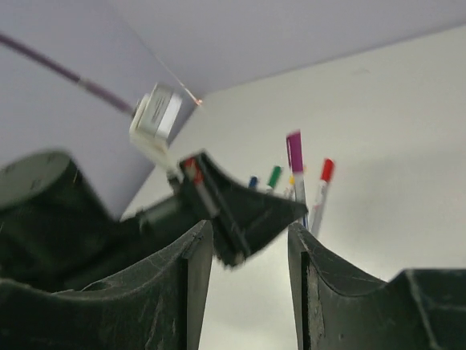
Compare the pen located at (316, 217) and the red cap located at (329, 166): which is nearer the fingertips? Tell me briefly.
Answer: closer: the pen
